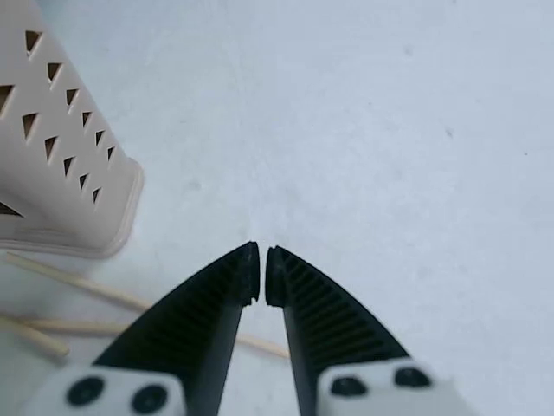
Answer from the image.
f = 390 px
camera range to the spot at 231,44: 349 millimetres.
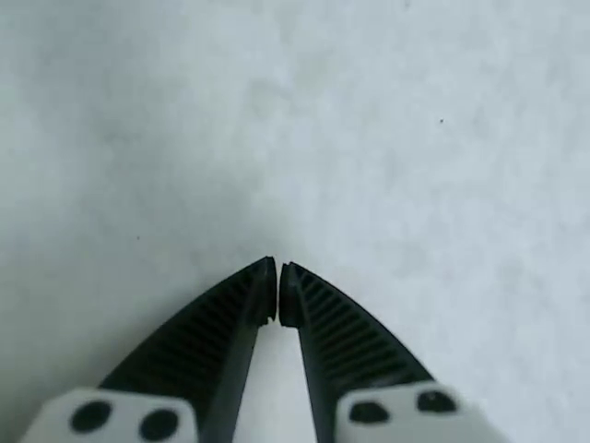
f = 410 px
camera range to the spot at 514,208: 174 millimetres.
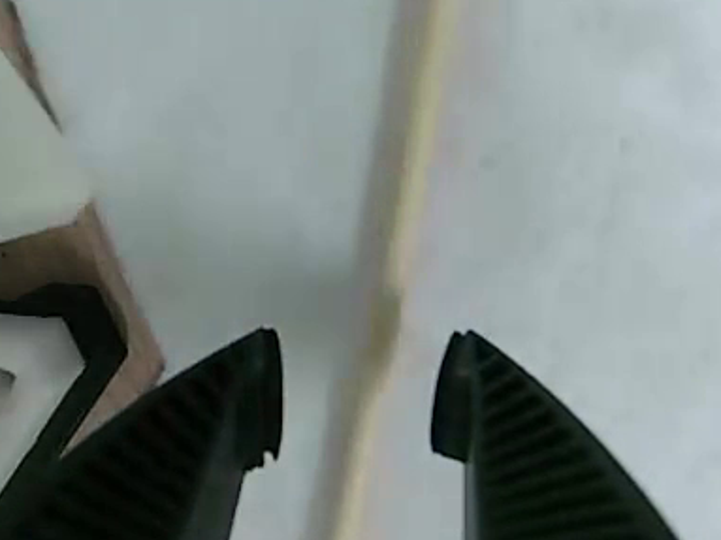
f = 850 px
camera range to the spot at 565,2: 156 millimetres.
